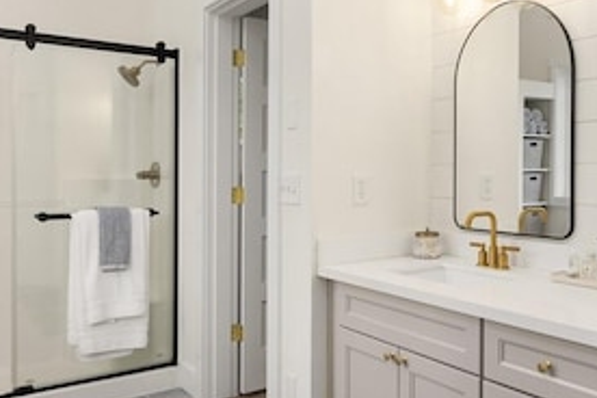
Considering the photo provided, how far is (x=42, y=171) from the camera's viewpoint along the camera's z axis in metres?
3.65

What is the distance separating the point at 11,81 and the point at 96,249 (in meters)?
0.97

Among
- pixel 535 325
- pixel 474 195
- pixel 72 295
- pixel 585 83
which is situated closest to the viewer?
pixel 535 325

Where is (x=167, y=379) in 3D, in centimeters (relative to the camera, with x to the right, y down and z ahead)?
(-69, 102, 384)

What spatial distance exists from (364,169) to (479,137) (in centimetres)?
50

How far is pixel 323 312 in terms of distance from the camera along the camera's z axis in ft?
8.35

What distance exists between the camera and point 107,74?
373cm

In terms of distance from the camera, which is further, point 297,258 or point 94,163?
point 94,163

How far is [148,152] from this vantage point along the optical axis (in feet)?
12.6

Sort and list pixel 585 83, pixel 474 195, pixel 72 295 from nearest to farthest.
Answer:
pixel 585 83 < pixel 474 195 < pixel 72 295

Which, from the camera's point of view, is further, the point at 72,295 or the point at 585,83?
the point at 72,295

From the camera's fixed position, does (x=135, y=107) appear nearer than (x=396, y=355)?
No

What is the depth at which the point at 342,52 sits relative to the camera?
2533 mm

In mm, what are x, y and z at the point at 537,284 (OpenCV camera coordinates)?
(819, 295, 2014)

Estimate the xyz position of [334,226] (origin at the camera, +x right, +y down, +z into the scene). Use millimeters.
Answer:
(163, 108, 2557)

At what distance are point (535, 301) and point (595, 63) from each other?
2.92 ft

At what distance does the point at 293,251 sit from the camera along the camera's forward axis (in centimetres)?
266

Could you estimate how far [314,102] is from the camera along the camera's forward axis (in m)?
2.49

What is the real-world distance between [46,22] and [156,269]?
1648mm

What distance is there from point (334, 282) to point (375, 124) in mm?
682

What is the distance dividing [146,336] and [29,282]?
2.10ft

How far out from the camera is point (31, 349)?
3.64 metres

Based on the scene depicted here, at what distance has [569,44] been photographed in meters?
2.08
